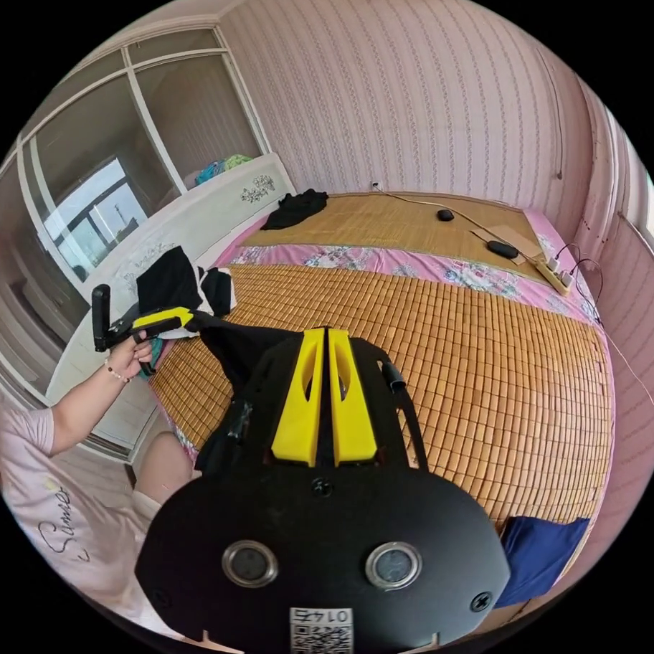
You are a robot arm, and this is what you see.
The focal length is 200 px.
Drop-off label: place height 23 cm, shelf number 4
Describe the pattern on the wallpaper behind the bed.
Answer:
The pink wallpaper has vertical stripes.
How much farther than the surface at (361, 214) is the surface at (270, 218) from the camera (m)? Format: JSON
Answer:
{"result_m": 0.227}
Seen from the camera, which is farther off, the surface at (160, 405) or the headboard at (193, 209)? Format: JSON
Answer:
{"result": "headboard at (193, 209)"}
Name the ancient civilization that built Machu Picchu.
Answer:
The Inca
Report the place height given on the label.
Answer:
23 cm
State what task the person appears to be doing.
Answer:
They seem to be handling dark clothing or cloth on the bed with hand-held grippers.
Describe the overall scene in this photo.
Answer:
A fisheye view shows a bedroom with a large bed covered by woven-looking mats, next to pink striped walls and a glass partition. A black gripper with yellow jaws fills the foreground, and a person in a light pink shirt holds another yellow and black device on the left. Dark pieces of cloth lie in several places on the bed.
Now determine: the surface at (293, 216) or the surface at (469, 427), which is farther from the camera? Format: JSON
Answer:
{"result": "surface at (293, 216)"}
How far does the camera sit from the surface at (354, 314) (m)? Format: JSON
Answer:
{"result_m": 0.608}
